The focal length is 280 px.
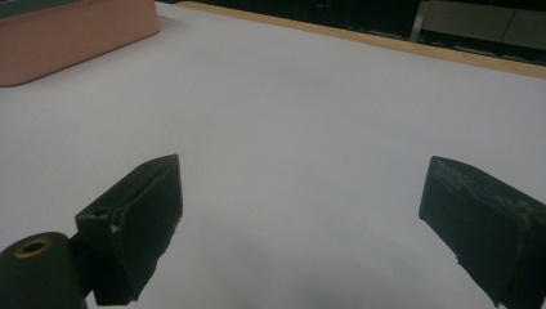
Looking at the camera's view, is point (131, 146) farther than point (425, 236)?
Yes

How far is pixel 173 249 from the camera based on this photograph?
18.1 cm

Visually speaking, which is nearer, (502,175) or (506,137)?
(502,175)

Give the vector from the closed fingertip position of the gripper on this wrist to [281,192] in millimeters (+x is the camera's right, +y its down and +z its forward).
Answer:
(-2, 23, 100)

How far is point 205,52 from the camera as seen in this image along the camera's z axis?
412mm

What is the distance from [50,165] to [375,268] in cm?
27.2

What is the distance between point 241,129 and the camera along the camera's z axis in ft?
0.893

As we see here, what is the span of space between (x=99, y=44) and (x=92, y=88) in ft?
0.334

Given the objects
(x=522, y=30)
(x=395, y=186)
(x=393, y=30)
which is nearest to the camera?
(x=395, y=186)

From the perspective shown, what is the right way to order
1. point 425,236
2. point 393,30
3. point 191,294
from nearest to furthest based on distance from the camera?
point 191,294, point 425,236, point 393,30

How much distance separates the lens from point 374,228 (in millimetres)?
188

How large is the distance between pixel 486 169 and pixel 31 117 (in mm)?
438

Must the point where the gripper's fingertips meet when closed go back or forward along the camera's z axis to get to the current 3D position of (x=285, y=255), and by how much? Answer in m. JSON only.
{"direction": "forward", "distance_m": 0.064}

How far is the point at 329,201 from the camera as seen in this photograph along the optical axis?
0.206 metres

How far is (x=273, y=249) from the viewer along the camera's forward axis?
17.9 cm

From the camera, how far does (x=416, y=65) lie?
0.365 meters

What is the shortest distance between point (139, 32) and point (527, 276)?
0.515 metres

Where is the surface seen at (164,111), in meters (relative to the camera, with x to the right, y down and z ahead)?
(-0.116, -0.046, 0.298)

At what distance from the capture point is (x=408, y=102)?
0.978ft

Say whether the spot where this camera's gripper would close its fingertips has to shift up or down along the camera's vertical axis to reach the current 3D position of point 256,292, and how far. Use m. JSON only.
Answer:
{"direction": "down", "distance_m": 0.073}

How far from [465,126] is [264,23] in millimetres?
371

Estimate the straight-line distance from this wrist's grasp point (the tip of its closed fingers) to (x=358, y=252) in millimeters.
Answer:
96

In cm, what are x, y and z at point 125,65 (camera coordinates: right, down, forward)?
(-20.4, -12.4, 38.6)

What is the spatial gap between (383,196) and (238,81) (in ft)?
0.714

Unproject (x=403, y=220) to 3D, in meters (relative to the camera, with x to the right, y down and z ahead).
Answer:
(0.090, 0.046, 0.192)

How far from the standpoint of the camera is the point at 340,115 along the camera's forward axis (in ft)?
0.933
